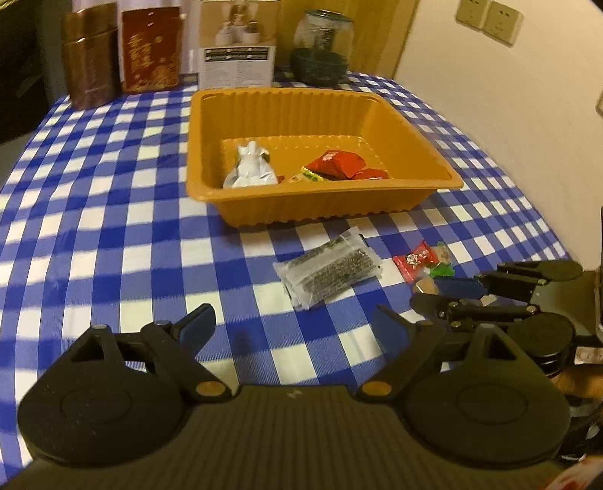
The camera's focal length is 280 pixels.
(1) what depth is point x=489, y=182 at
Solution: Point x=489, y=182 sits about 41.8 cm away.
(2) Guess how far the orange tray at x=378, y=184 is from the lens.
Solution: The orange tray at x=378, y=184 sits about 23.1 cm away.
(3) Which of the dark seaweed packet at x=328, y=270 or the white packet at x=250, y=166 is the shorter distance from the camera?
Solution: I'd say the dark seaweed packet.
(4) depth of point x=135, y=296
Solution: Estimated at 19.5 cm.
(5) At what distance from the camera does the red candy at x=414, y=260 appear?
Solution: Close to 25.4 cm.
